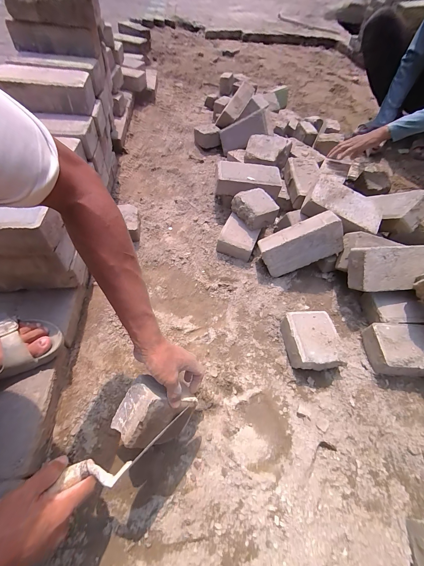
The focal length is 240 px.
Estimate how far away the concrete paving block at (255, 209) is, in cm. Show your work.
Opposite edges: (239, 192), (272, 224)
Actual span ≈ 14.0 cm
Span in pixels = √((272 − 239)² + (224 − 192)²) = 46 px
Depth = focal length × actual span ÷ span in pixels = 240 × 14.0 ÷ 46 = 73.0 cm
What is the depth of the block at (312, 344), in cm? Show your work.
Opposite edges: (283, 341), (341, 341)
Actual span ≈ 13.4 cm
Span in pixels = 341 − 283 = 58 px
Depth = focal length × actual span ÷ span in pixels = 240 × 13.4 ÷ 58 = 55.4 cm
